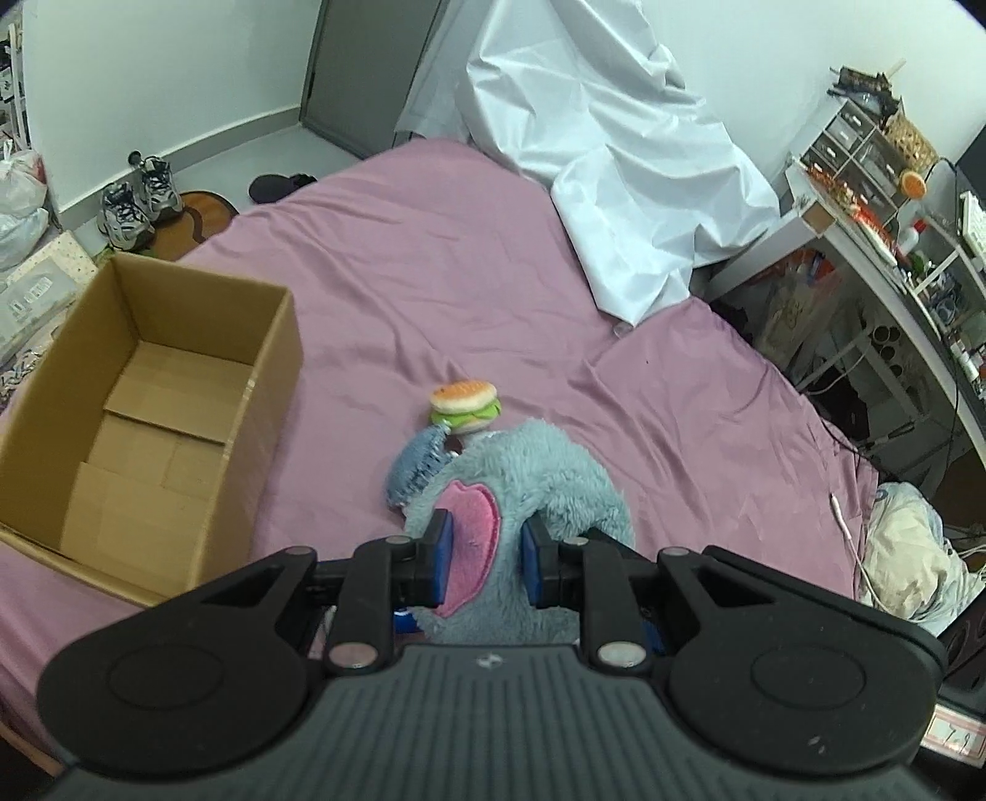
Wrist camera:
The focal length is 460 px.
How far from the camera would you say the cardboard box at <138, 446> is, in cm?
Close to 25.8cm.
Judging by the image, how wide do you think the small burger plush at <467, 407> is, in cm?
4.8cm
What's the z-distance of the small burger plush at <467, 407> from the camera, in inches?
It's about 12.2in away.
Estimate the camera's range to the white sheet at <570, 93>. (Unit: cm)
Estimated at 60.3cm.
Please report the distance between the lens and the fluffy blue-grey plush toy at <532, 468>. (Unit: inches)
It's about 5.8in away.
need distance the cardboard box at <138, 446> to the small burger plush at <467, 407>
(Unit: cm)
approx 24.2cm
